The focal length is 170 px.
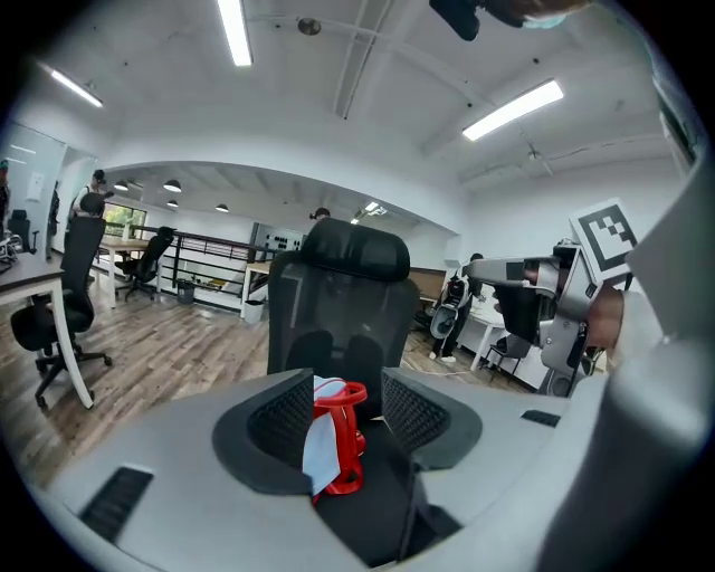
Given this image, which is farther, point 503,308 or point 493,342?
point 493,342

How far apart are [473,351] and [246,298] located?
12.347 ft

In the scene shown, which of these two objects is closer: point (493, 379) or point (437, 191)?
point (493, 379)

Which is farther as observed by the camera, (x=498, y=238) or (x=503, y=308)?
(x=498, y=238)

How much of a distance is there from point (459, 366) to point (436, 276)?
231.3 centimetres

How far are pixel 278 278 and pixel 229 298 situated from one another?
94.33 inches

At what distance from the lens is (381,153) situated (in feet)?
7.851

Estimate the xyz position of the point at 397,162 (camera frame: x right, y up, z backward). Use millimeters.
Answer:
(704, 2137, -2488)

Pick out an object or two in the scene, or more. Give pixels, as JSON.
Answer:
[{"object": "black railing", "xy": [206, 275]}]

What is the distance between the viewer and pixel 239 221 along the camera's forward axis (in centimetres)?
410.9

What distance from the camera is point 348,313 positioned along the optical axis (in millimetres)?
543

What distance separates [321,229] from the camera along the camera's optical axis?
0.495 meters

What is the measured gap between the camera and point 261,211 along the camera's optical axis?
12.962ft

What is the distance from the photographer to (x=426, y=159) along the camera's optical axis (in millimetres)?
2545

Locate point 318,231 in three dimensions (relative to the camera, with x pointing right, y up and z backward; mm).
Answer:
(-114, 165, -492)

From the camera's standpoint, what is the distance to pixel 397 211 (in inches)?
113.50

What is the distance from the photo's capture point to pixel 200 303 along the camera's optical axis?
2.025 meters

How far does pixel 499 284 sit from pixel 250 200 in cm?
523.7
